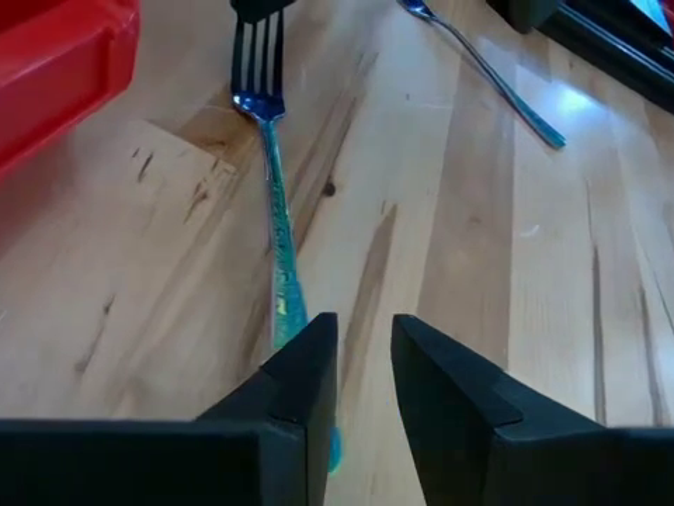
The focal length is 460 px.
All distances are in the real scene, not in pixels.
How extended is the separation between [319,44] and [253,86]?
0.064 meters

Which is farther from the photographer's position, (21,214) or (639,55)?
(639,55)

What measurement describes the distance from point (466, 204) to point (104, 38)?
0.564 feet

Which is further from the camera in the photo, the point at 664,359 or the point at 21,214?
the point at 664,359

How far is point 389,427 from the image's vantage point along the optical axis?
150 millimetres

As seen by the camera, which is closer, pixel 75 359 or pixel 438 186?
pixel 75 359

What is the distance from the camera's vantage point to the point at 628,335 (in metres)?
0.230

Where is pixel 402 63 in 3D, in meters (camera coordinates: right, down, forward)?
(0.039, -0.113, 0.276)

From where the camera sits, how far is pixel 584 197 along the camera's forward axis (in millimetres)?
284

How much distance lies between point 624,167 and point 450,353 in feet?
1.036

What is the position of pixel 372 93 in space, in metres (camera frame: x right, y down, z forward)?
(0.019, -0.086, 0.247)

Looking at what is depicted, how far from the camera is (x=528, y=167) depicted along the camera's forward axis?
0.275m

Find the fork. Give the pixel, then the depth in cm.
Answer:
[277,241], 16.9 cm

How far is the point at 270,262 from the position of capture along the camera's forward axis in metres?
0.164

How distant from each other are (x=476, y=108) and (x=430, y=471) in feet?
0.830

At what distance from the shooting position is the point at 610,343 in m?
0.221

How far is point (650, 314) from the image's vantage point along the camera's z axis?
0.812 ft

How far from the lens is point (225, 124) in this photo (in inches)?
7.46
